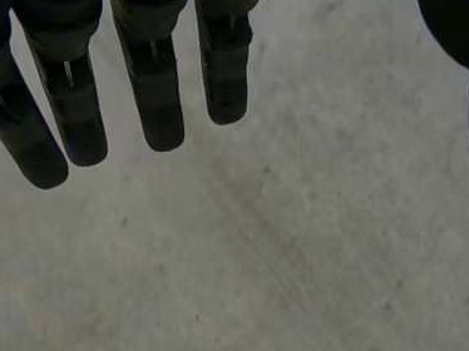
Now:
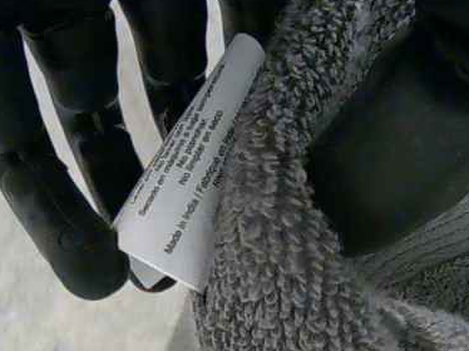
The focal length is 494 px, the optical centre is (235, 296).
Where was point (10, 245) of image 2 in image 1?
out of view
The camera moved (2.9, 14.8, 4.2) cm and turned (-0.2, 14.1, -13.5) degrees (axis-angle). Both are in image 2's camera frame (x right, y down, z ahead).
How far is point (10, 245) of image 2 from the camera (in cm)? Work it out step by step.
Same point in image 1: out of view, so can't triangulate
Depth ~ 61.2 cm
